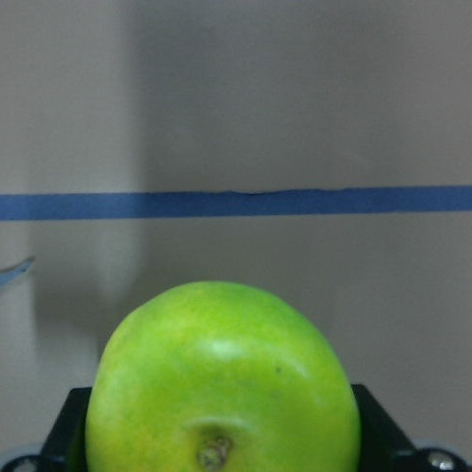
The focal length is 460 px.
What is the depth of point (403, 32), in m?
0.18
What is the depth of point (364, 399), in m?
0.14
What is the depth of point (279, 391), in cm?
13.1
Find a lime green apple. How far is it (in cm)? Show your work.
Pixel: (217, 379)
Endpoints: (96, 376), (345, 376)
Size in the image = 345 − 96 = 249 px
Physical size ≈ 7.8 cm
Depth = focal length × physical size / size in the image = 460 × 7.8 / 249 = 14.4 cm
